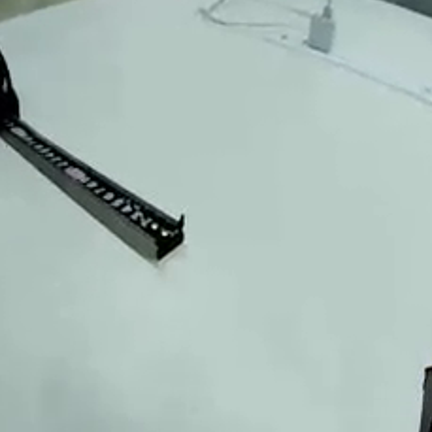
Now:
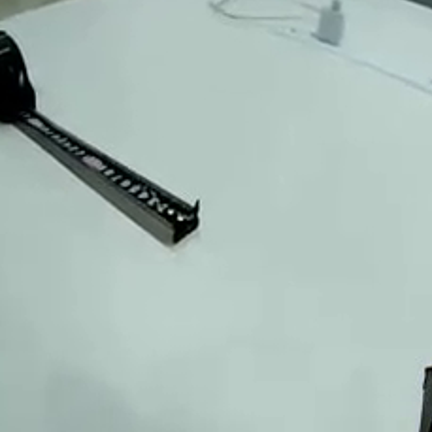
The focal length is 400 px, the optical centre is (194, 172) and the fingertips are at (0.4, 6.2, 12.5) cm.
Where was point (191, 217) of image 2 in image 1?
[175, 232]
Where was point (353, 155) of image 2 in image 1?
[345, 166]
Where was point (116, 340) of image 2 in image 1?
[98, 358]
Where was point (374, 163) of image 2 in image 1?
[366, 174]
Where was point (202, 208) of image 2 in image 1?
[187, 223]
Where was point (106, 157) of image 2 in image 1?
[89, 169]
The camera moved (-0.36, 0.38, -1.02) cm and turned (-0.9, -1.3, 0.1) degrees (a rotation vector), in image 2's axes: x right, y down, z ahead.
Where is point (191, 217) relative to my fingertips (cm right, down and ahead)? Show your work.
Same point in image 1: (175, 232)
Lens distortion: small
With the camera's turn undone = (175, 232) rotated by (0.9, 1.3, -0.1) degrees = (184, 226)
Parallax in y = 226 - 217 = 9 px, too small to triangulate
Depth ~ 26.1 cm
Right of the camera = (x - centre x) * depth / focal length = (191 - 194) * 26.1 / 400 = -0.2 cm
Down from the camera = (y - centre y) * depth / focal length = (217 - 172) * 26.1 / 400 = 2.9 cm
From the fingertips = (right, down, depth) - fingertips = (-0.2, 2.9, 26.1) - (0.4, 6.2, 12.5) = (-0.6, -3.3, 13.6) cm
Between the fingers? no
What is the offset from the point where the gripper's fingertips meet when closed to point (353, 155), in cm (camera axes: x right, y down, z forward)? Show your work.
Same point in image 1: (345, 166)
Lens distortion: too large to triangulate
Depth ~ 33.9 cm
Right of the camera ~ 14.3 cm
Down from the camera ~ -1.5 cm
From the fingertips = (right, down, depth) - fingertips = (14.3, -1.5, 33.9) - (0.4, 6.2, 12.5) = (13.9, -7.7, 21.4) cm
Between the fingers? no
